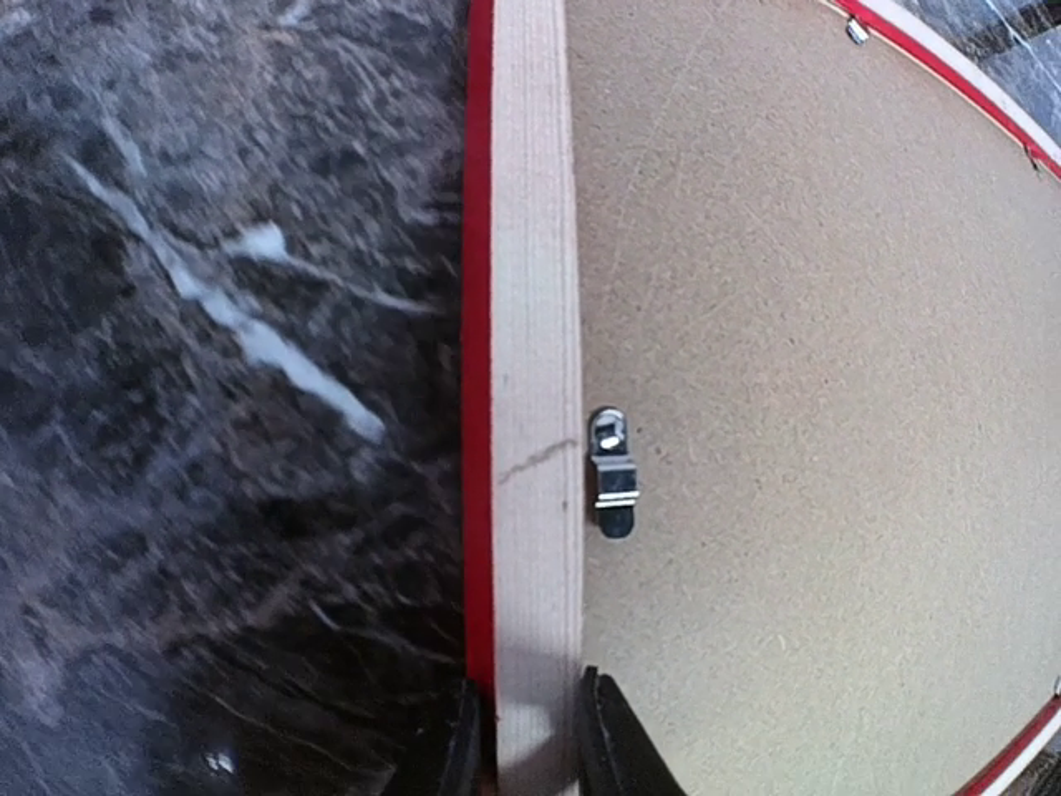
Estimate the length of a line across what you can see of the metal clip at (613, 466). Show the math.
Real size ~ 2.5 cm
Opposite edges: (610, 408), (618, 537)
Apparent size = sqrt((618 - 610)**2 + (537 - 408)**2) = 129 px
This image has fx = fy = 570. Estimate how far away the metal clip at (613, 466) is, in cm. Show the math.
Distance from the camera = focal length * real size / apparent size = 570 * 2.5 / 129 = 11.0 cm
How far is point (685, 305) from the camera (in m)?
0.117
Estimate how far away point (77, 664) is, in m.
0.079
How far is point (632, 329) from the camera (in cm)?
11.3
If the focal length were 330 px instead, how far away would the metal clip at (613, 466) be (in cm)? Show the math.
Distance from the camera = focal length * real size / apparent size = 330 * 2.5 / 129 = 6.4 cm
